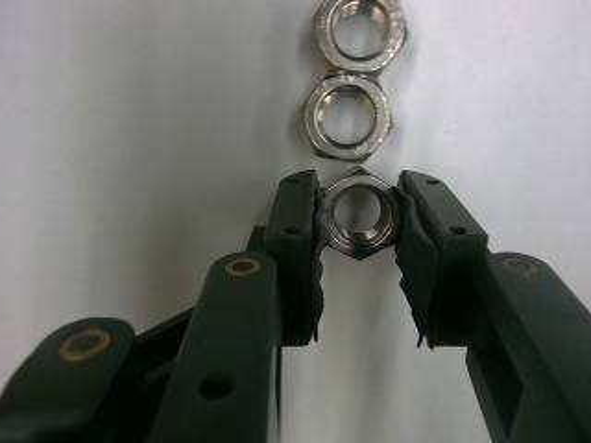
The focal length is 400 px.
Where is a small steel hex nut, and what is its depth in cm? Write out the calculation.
Pixel: (355, 244)
Opposite edges: (361, 168), (361, 257)
Size in the image = 257 − 168 = 89 px
Actual size ≈ 2.2 cm
Depth = focal length × actual size ÷ size in the image = 400 × 2.2 ÷ 89 = 9.9 cm
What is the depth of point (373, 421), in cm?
12.7
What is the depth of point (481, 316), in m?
0.07
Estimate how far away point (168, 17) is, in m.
0.11
